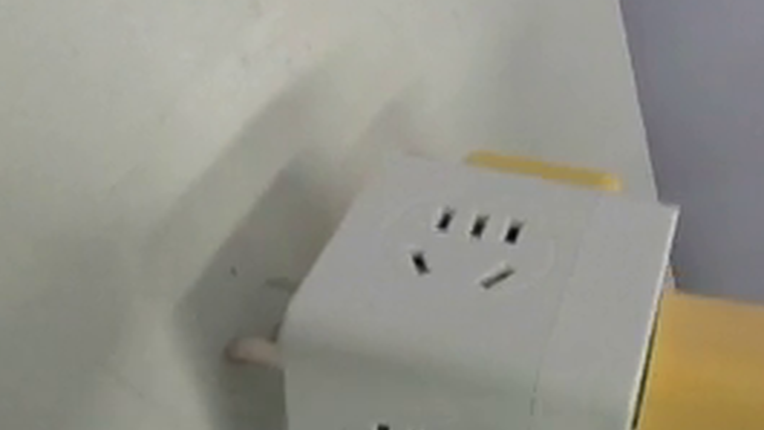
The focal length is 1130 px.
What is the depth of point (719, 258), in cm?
65.6
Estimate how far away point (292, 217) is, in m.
0.24
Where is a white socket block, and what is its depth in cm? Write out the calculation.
Pixel: (471, 318)
Edges: (279, 339), (633, 410)
Apparent size = √((633 − 279)² + (410 − 339)²) = 361 px
Physical size ≈ 6.1 cm
Distance = focal length × physical size / apparent size = 1130 × 6.1 / 361 = 19.1 cm
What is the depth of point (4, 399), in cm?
16.8
